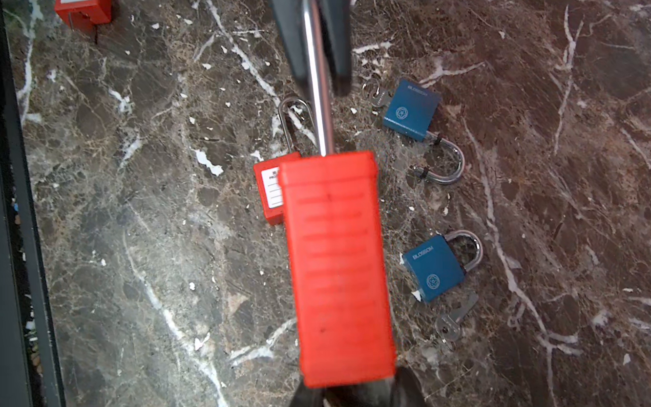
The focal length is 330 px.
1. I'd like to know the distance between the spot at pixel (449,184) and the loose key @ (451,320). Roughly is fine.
about 105 millimetres
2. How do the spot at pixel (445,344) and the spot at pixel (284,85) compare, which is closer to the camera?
the spot at pixel (445,344)
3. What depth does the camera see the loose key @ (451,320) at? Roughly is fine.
about 247 millimetres
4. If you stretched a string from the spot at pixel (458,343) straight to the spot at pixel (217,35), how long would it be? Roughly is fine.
about 339 millimetres
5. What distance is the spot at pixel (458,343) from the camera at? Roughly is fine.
about 245 millimetres
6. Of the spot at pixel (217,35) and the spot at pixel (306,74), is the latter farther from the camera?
no
